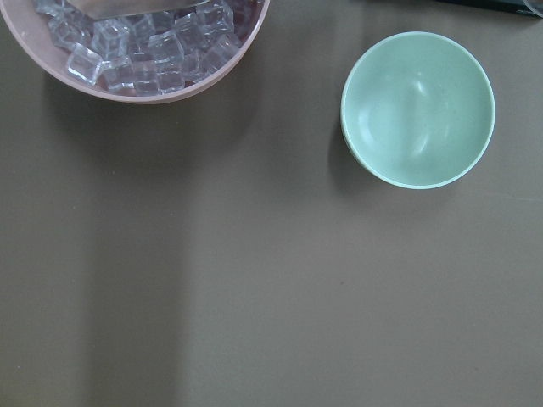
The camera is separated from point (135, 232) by 372 mm.
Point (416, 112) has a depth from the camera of 384 mm.
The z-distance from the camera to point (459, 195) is 396 mm.
